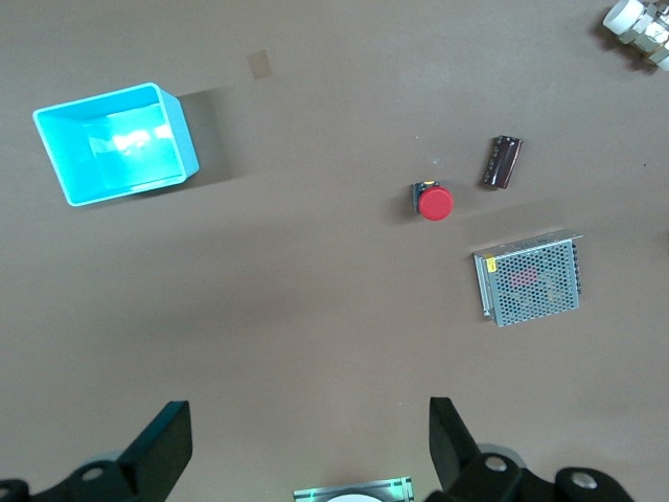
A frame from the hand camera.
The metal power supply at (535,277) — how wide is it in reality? 12.4 cm
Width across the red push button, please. 3.9 cm
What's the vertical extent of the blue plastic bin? 6.6 cm
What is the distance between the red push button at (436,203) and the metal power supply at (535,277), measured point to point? 18.3 cm
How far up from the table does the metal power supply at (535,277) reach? 3.4 cm
